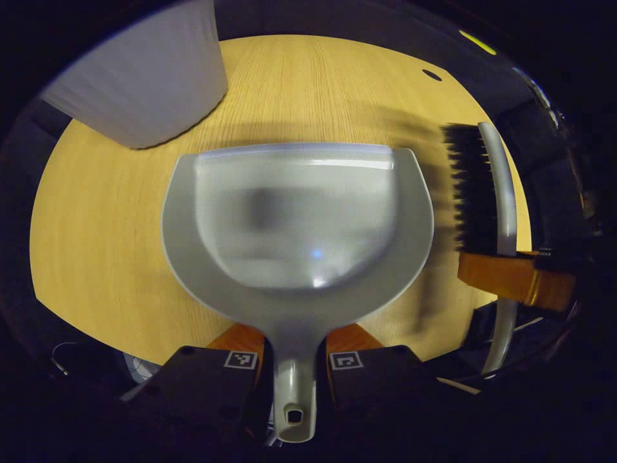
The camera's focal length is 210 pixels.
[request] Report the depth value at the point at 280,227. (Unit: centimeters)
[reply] 14.5
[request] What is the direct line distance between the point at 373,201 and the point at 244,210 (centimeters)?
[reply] 9.6
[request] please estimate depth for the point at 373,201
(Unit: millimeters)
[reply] 149
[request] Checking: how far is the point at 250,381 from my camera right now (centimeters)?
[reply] 5.7
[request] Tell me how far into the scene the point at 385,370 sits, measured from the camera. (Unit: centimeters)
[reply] 6.3
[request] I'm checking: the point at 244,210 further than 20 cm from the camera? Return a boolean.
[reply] false
